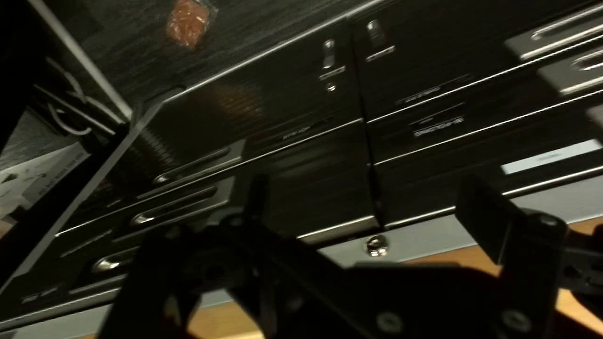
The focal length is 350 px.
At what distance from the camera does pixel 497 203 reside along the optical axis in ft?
0.430

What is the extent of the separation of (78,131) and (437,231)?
1.367 metres

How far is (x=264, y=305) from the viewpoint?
3.93 inches

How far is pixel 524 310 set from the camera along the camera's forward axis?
0.228 feet

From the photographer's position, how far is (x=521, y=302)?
7.2 cm

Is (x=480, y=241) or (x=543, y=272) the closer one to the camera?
(x=543, y=272)

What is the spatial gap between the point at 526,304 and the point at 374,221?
24.1cm

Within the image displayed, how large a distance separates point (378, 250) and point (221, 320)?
0.164m

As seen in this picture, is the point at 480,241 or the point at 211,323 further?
the point at 211,323

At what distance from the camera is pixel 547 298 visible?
2.88 inches

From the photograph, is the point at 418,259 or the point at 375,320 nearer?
the point at 375,320

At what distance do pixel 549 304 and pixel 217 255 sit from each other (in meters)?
0.088

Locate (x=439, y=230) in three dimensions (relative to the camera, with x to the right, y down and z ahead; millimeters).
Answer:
(108, 48, 275)

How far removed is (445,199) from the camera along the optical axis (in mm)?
292

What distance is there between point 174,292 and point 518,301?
0.077m

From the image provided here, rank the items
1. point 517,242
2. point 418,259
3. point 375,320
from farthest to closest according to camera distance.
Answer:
1. point 418,259
2. point 517,242
3. point 375,320

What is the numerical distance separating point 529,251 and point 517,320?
3.2 centimetres

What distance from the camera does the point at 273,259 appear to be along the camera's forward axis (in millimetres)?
89

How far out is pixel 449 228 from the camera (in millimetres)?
271

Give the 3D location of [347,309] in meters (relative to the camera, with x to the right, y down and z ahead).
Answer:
(0.009, 0.028, 0.071)

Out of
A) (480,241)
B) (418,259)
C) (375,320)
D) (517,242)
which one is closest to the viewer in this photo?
(375,320)

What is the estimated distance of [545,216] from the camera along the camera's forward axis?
0.117 meters

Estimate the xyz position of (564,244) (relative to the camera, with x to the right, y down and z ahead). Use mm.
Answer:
(77, 22, 103)
